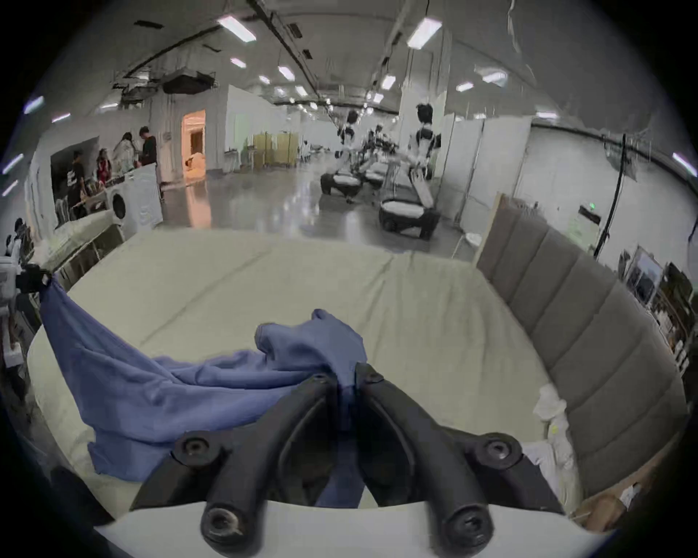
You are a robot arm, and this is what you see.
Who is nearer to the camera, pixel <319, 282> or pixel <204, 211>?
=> Pixel <319, 282>.
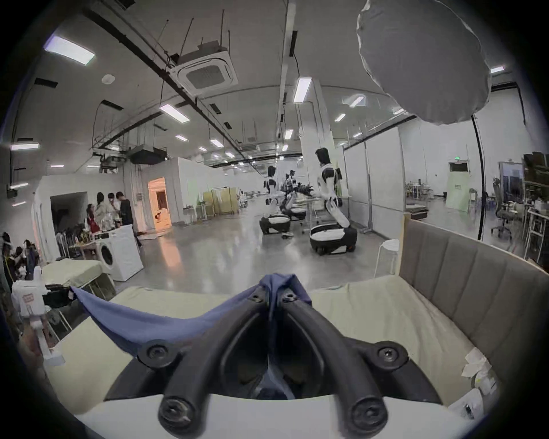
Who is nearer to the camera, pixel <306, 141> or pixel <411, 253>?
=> Pixel <411, 253>.
